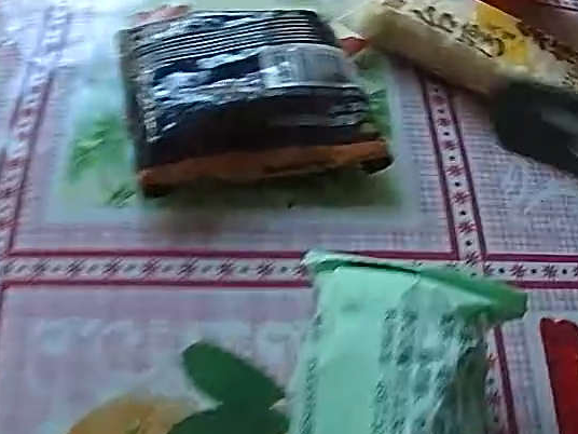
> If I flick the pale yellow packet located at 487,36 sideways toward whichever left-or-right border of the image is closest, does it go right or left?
right
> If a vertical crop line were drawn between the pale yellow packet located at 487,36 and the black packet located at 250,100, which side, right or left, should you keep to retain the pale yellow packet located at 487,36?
right
